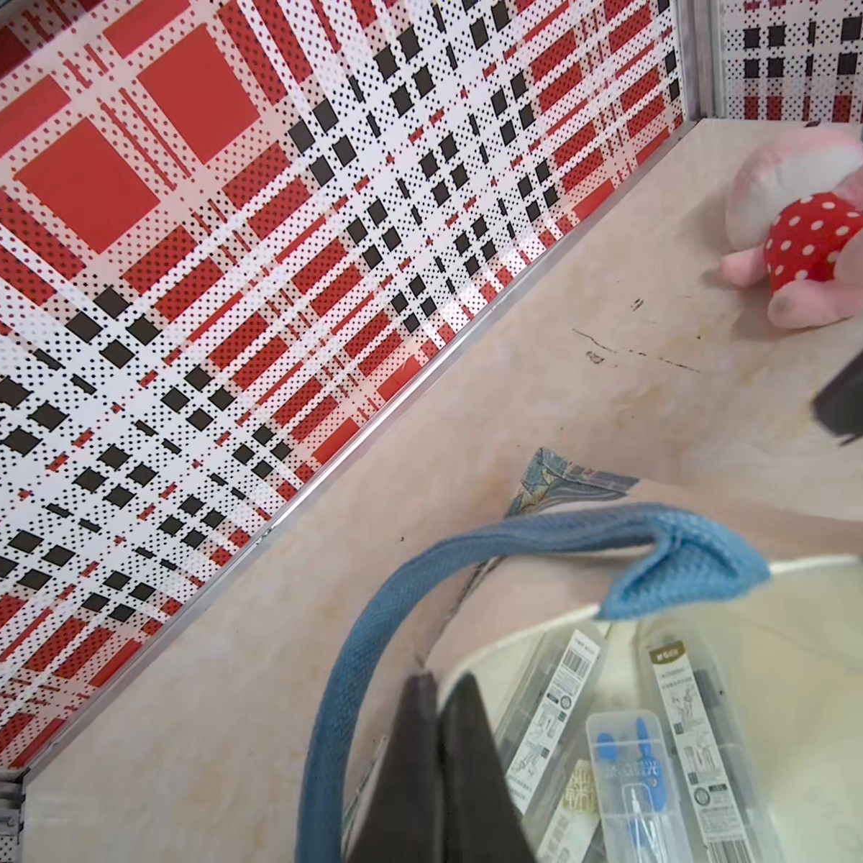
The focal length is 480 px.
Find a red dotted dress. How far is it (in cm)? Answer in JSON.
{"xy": [820, 223], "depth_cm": 39.1}
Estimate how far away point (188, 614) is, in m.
0.58
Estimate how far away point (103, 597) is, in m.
0.56
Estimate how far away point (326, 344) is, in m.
0.58
